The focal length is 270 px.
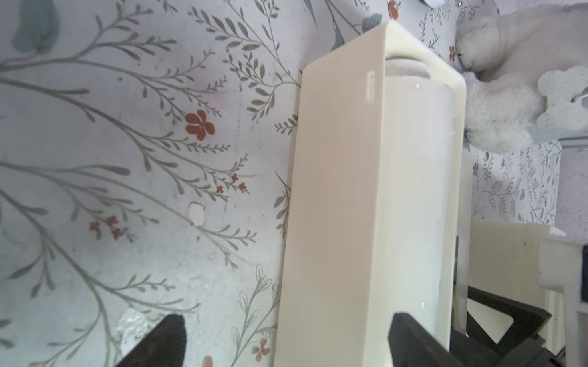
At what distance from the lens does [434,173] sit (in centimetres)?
14.5

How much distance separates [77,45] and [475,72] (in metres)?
0.374

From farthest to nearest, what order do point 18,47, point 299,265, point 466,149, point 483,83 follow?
point 466,149 → point 483,83 → point 299,265 → point 18,47

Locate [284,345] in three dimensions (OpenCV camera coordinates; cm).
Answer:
(-0.6, 9.0, 16.2)

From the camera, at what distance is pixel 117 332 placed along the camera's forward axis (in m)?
0.120

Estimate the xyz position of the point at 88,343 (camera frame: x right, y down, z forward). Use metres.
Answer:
(-0.086, 0.063, 0.114)

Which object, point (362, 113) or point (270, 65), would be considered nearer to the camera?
point (362, 113)

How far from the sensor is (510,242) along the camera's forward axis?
30.9 cm

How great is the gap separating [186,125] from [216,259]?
0.223 feet

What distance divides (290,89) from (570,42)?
267 millimetres

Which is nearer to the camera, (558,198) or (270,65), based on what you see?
(270,65)

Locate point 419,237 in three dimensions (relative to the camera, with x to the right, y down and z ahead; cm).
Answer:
(6.6, 2.6, 14.2)

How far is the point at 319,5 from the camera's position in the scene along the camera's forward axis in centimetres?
18.3

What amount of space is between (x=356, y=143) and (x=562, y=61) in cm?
24.7

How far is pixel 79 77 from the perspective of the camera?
0.354ft

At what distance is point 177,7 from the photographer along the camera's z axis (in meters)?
0.130

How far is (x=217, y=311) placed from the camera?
0.148m

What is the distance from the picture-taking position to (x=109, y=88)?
0.376 ft

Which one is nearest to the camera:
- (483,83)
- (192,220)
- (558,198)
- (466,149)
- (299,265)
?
(192,220)

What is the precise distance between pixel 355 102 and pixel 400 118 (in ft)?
0.078

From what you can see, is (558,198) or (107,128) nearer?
(107,128)

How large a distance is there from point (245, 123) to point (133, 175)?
6.2 cm

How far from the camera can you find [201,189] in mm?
140
